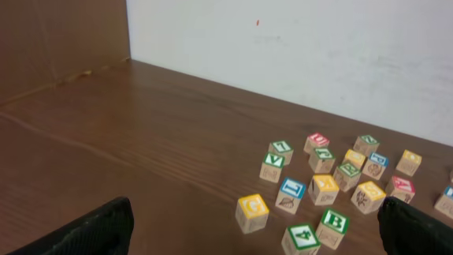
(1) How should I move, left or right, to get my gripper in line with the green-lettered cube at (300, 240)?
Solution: right
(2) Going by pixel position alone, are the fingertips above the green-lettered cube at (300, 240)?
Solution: Yes.
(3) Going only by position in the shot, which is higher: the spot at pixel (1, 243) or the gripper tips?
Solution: The gripper tips.
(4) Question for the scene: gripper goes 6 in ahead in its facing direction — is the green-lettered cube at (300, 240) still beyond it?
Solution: No.
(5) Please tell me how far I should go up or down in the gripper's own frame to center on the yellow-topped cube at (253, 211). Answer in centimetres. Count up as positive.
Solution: -15.5
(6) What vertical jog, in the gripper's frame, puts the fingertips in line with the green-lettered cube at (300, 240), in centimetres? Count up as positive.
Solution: -16.7
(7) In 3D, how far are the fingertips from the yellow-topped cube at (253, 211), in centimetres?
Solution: 21.8
